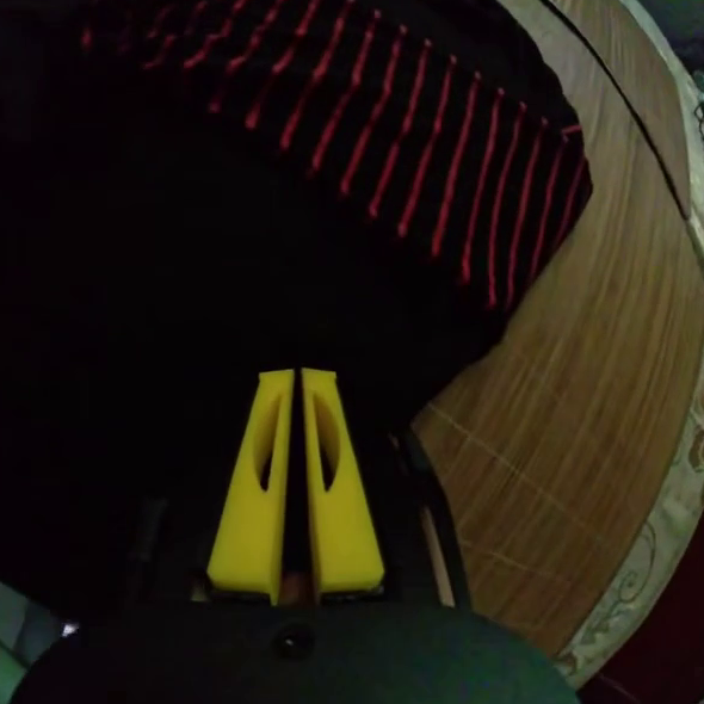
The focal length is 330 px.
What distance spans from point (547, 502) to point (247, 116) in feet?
1.47

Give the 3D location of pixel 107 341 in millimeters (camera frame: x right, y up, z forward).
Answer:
(-147, 10, 168)

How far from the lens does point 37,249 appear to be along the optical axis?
0.14 metres

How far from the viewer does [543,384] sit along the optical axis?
0.953ft

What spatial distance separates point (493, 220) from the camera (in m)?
0.24

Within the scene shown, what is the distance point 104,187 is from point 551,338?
374 millimetres

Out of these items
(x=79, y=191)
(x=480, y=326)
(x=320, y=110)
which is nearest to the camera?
(x=79, y=191)

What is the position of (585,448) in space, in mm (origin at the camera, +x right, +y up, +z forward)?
(281, -104, 335)

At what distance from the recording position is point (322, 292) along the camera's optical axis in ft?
0.69

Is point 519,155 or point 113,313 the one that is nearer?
point 113,313

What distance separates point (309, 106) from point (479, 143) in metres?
0.14

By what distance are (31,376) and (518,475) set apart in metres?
0.41

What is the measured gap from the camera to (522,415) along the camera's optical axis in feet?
0.93

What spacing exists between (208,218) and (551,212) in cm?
28.0

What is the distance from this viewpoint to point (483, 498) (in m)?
0.28

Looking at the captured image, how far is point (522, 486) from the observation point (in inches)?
11.67

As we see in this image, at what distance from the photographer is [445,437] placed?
25.4 cm

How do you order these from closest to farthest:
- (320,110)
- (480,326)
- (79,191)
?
(79,191), (320,110), (480,326)

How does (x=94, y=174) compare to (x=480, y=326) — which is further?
(x=480, y=326)

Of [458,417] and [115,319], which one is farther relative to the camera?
[458,417]

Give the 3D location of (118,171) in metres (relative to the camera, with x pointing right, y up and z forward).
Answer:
(-0.139, 0.118, 0.159)

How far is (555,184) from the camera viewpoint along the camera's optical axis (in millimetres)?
263

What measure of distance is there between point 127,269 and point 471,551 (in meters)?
0.38
